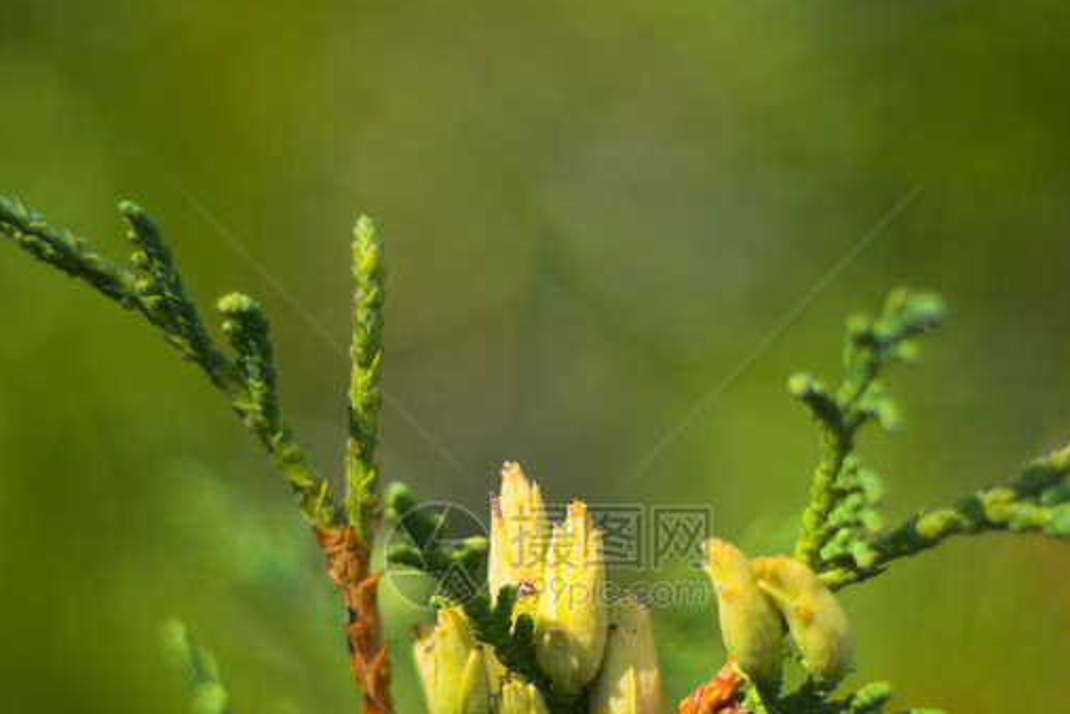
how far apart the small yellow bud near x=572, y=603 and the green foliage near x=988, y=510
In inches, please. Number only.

0.9

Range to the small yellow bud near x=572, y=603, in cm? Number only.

8.8

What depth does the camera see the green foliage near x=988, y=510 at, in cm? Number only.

8.4

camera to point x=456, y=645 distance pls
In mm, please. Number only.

88

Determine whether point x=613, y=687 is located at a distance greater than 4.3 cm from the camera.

yes

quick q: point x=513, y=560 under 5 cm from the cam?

no

